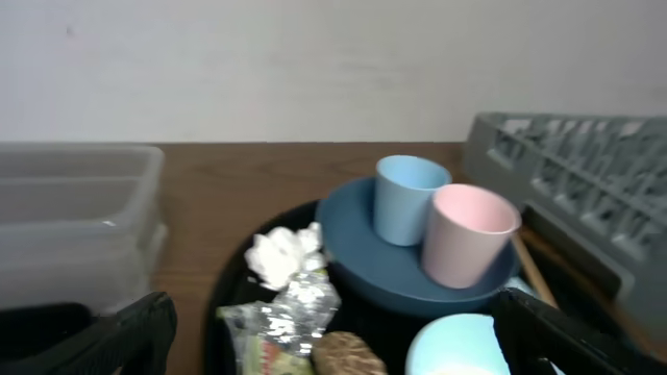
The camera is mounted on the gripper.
How much does the pink cup near (464, 244) measure along its longest side? Use mm. Roughly is fine.
Answer:
~101mm
Measure the width of the pink cup near (464, 244) from the image. Use mm. Roughly is fine.
Answer:
~68mm
What's the spatial distance between the pale blue cup near (411, 176) and the pink cup near (464, 244)? Use mm. Roughly is fine.
Answer:
~117mm
ok so the pale blue cup near (411, 176) and the pink cup near (464, 244), which one is further away from the camera in this shot
Answer:
the pale blue cup
